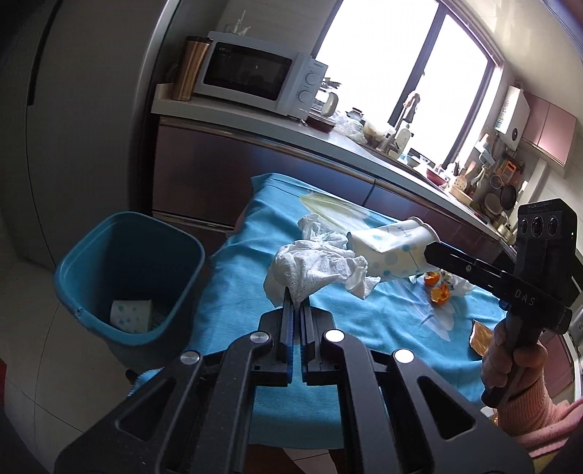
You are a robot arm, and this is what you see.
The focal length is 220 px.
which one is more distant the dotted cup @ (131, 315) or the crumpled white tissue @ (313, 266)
the dotted cup
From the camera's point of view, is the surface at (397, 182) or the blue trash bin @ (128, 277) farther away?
the surface at (397, 182)
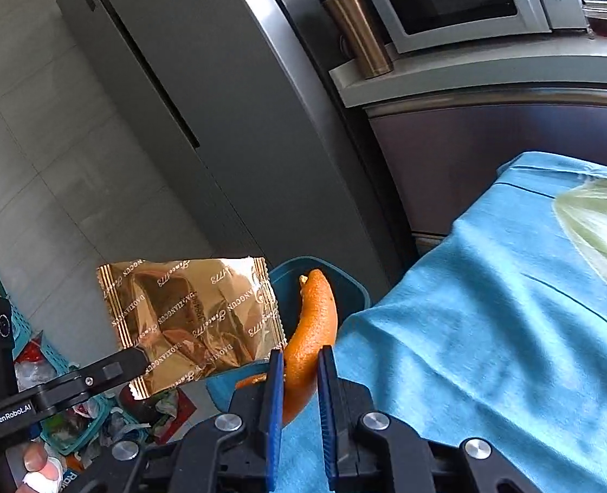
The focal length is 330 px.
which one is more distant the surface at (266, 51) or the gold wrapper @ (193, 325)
the surface at (266, 51)
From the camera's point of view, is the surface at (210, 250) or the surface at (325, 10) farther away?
the surface at (210, 250)
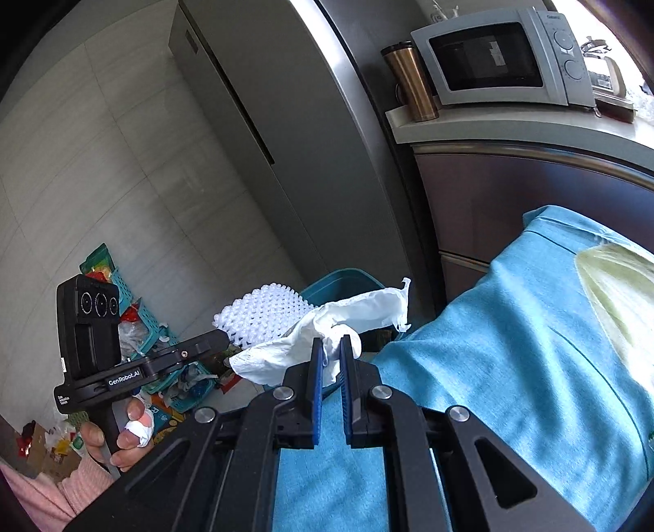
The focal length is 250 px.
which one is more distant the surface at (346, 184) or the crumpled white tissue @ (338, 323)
the surface at (346, 184)
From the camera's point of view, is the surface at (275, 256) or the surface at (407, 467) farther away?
the surface at (275, 256)
